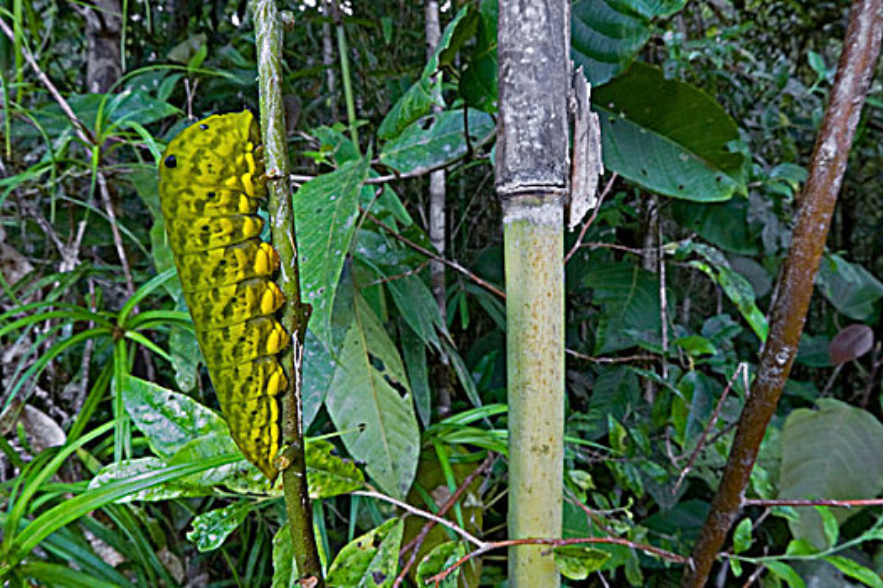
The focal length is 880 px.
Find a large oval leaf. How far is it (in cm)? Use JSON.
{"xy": [375, 404], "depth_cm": 39.0}
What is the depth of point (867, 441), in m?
0.51
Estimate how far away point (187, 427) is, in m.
0.30
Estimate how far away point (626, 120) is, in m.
0.45
